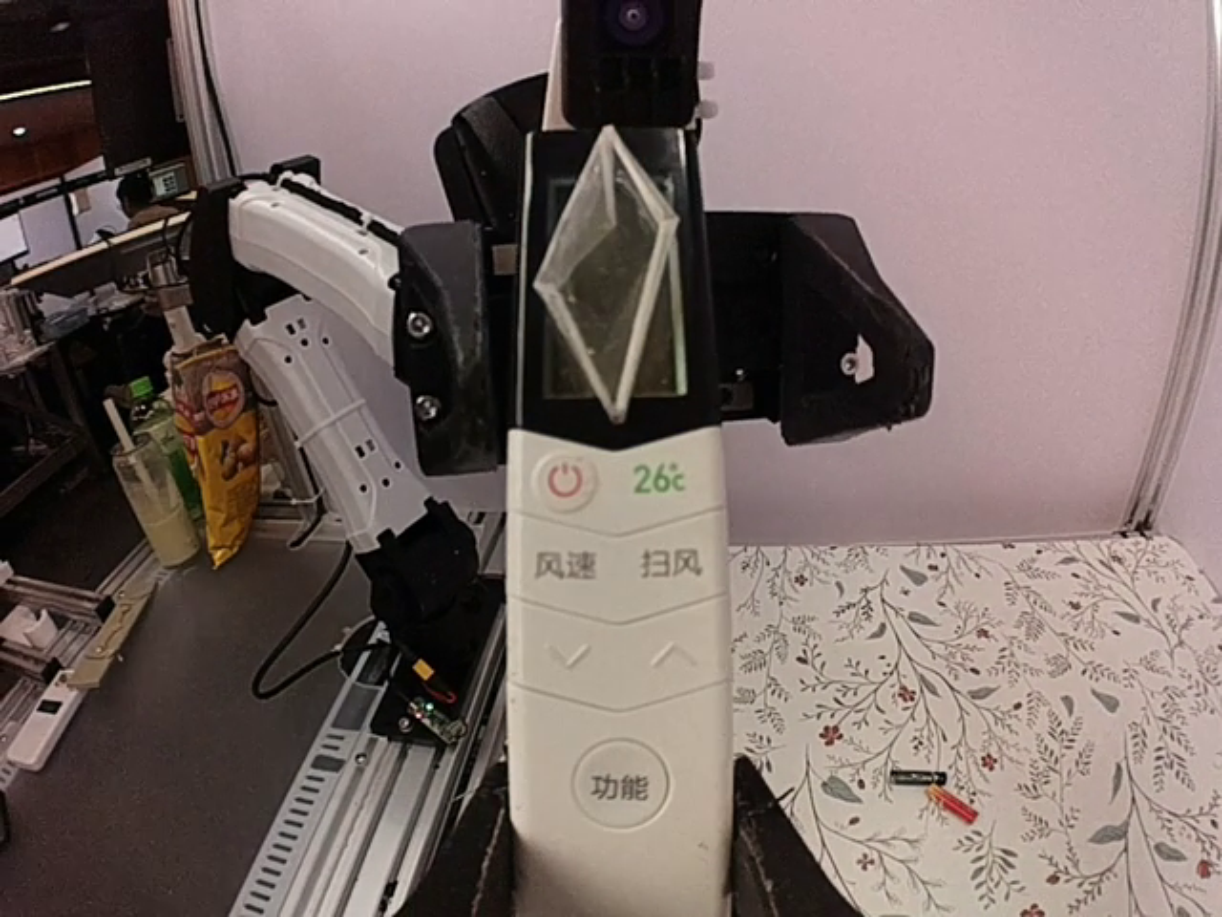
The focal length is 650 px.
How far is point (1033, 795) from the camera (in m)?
0.36
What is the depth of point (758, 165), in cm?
51.2
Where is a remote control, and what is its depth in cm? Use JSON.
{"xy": [621, 730], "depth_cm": 7.8}
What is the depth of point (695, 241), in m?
0.09
